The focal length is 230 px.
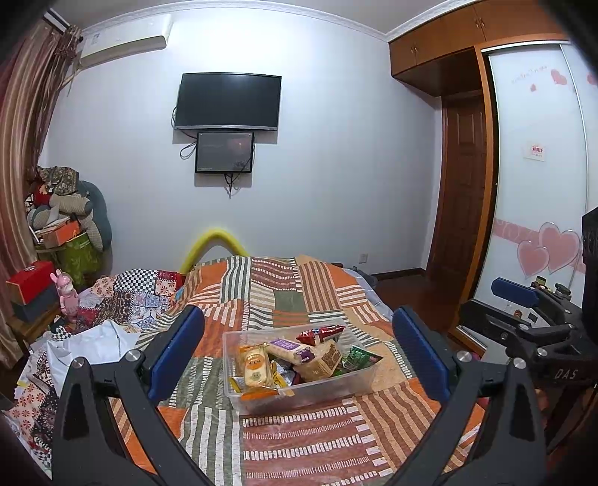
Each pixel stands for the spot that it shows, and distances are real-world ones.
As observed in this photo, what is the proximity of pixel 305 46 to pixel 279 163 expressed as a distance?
1.069 metres

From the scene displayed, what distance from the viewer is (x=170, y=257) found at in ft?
5.077

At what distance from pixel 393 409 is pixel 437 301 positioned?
6.248 ft

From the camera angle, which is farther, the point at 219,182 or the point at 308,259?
the point at 219,182

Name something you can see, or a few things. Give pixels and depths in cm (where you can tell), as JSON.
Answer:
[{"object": "red bag", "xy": [321, 332], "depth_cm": 39.8}, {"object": "crumpled white bag", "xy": [93, 347]}, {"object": "purple packet", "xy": [292, 348], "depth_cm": 34.9}, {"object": "green packet", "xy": [360, 357], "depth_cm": 33.5}, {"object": "striped patchwork bedspread", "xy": [299, 440]}, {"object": "yellow cracker pack", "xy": [256, 368], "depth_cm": 29.8}]

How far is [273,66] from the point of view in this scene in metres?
1.368

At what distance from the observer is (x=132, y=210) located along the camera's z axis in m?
1.356

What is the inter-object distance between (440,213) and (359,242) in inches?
38.57

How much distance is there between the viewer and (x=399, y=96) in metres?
1.733

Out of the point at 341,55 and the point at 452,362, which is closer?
the point at 452,362

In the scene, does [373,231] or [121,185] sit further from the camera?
[373,231]

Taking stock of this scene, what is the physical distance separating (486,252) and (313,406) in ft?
4.506

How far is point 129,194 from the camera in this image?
1.318 metres

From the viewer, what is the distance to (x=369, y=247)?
82.14 inches

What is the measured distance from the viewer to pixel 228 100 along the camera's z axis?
1.303 metres

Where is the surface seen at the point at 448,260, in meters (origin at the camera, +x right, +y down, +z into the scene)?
(1.505, 0.189, 1.965)

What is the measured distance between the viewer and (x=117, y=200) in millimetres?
1291

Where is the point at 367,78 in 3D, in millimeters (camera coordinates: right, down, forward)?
(600, -1446, 1598)
